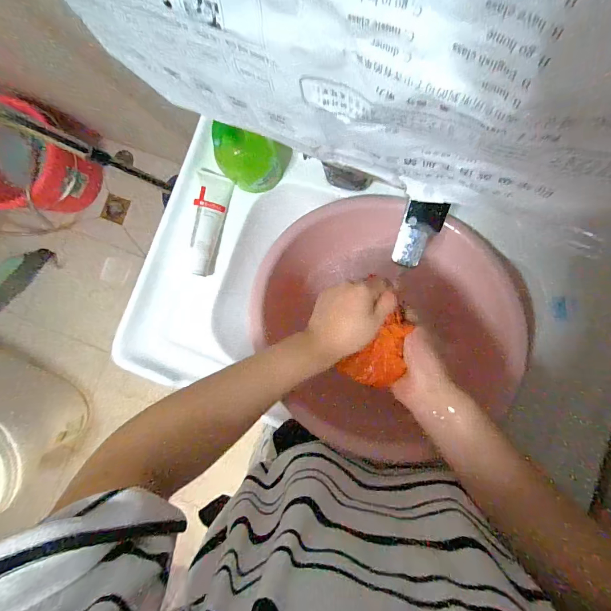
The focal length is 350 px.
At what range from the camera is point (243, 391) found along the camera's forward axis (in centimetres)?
36.1

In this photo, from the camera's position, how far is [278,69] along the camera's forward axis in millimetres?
169

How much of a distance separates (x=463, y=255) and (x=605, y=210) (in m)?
0.186

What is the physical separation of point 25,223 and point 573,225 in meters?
1.853

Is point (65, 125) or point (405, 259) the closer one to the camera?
point (405, 259)

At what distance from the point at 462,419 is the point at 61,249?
6.075 ft

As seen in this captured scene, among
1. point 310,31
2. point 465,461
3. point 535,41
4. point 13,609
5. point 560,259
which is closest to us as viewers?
point 535,41

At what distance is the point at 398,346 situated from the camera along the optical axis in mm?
386

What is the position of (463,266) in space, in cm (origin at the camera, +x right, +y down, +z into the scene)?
(23.8, -6.1, 51.4)

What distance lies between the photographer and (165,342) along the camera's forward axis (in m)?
0.572

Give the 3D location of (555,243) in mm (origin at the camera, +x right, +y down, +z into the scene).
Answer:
(368, -93, 494)

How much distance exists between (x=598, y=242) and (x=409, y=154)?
43.3cm

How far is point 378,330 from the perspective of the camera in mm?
393

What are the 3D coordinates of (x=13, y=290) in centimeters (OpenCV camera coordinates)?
(-125.6, -7.5, 158.5)

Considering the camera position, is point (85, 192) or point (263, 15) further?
point (85, 192)

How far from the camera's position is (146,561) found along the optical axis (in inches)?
9.07

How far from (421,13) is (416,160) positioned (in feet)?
0.317

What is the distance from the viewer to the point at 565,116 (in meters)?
0.111

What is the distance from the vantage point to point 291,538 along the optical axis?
24.3 cm

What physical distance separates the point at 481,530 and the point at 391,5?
0.362 m

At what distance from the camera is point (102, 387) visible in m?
1.609

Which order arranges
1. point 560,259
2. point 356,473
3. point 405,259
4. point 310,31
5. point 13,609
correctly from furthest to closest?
point 560,259 > point 405,259 > point 356,473 > point 13,609 > point 310,31

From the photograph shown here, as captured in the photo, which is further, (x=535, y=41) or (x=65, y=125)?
(x=65, y=125)
